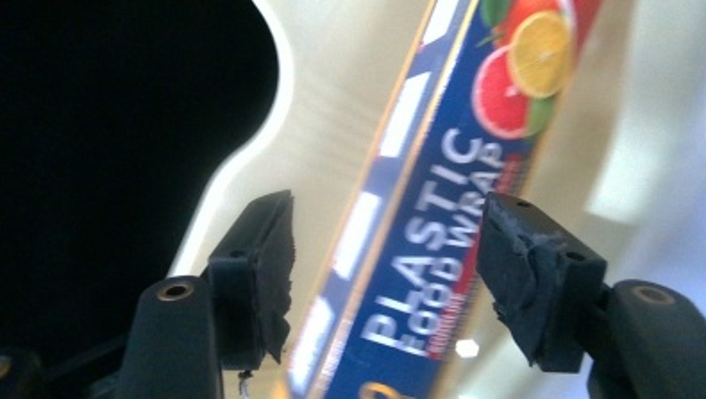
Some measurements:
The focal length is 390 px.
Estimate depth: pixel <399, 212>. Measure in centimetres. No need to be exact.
It's about 11 cm away.
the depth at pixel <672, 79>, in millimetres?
That's 202 mm.
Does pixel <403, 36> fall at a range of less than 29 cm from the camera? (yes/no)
yes
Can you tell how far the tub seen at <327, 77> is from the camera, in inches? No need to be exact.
The tub seen at <327, 77> sits about 7 in away.
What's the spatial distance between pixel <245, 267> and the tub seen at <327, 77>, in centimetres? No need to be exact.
It's about 13 cm.
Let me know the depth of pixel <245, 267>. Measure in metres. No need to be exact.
0.07 m or so.
